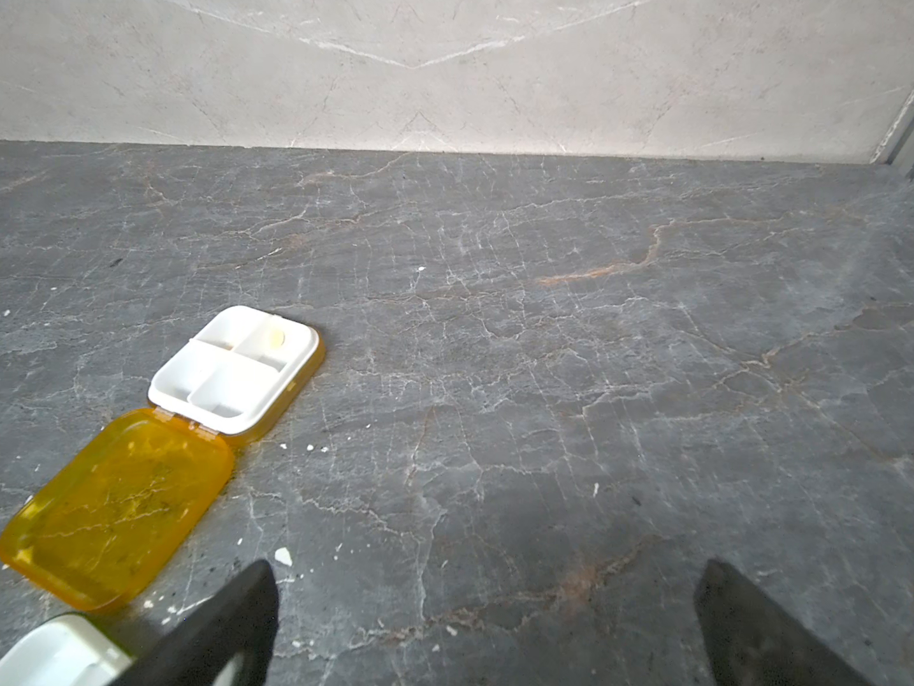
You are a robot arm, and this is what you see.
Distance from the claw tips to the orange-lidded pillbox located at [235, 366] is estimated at 7.4 in.
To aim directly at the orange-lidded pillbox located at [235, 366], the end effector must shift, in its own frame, down.
